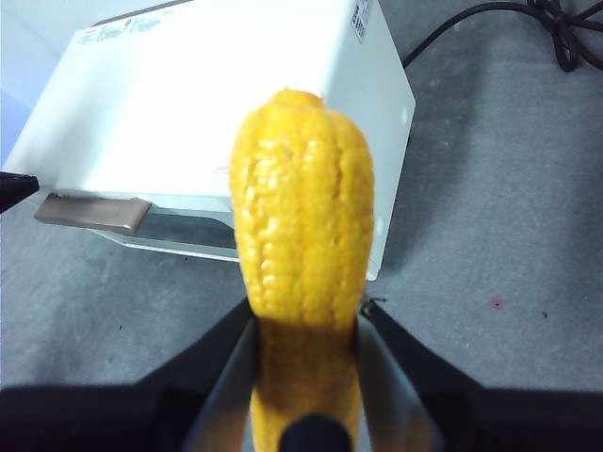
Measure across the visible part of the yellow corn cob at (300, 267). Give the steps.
Actual span ≈ 3.2 cm
Opposite edges: (243, 273), (367, 262)
Span in pixels = √((367 − 243)² + (273 − 262)²) = 124 px
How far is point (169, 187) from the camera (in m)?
0.313
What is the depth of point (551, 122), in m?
0.418
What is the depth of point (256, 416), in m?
0.123
